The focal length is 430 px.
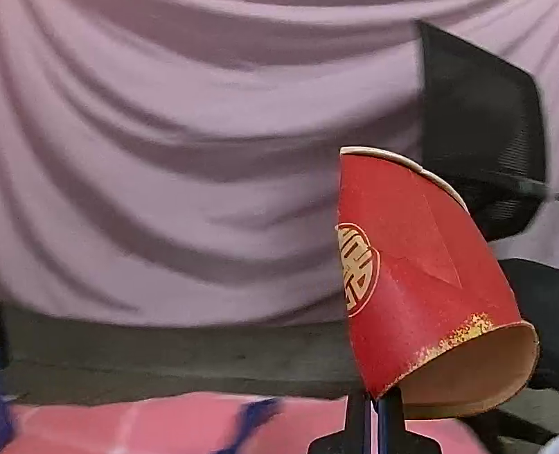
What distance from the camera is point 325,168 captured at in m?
1.02

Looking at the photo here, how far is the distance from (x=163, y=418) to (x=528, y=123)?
99.1 cm

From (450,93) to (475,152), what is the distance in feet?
0.44

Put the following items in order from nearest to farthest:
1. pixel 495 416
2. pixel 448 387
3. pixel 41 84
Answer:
pixel 448 387, pixel 495 416, pixel 41 84

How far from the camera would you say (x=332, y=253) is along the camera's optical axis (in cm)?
105.5

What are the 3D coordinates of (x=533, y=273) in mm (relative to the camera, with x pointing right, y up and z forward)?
(541, -88, 794)

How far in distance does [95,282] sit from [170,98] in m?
0.48

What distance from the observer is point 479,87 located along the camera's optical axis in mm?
811

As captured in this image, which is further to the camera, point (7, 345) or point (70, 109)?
point (7, 345)

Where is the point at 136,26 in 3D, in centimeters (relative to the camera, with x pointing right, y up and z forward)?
(-37.3, 49.9, 93.4)

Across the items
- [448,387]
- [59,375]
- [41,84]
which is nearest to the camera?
[448,387]

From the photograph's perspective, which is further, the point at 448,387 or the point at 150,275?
the point at 150,275

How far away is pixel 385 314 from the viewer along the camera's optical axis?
0.343 feet

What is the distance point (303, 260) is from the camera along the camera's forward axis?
3.453 ft

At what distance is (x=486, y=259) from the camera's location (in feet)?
0.38

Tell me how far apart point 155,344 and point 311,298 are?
0.49 m

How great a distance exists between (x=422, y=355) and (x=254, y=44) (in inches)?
39.18

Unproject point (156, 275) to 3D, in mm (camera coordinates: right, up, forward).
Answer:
(-313, -113, 1042)

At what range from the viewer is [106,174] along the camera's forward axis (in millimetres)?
976

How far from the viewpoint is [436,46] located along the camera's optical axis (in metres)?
0.73

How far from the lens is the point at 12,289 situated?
979 mm

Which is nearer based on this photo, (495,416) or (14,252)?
(495,416)

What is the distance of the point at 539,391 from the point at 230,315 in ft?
3.46
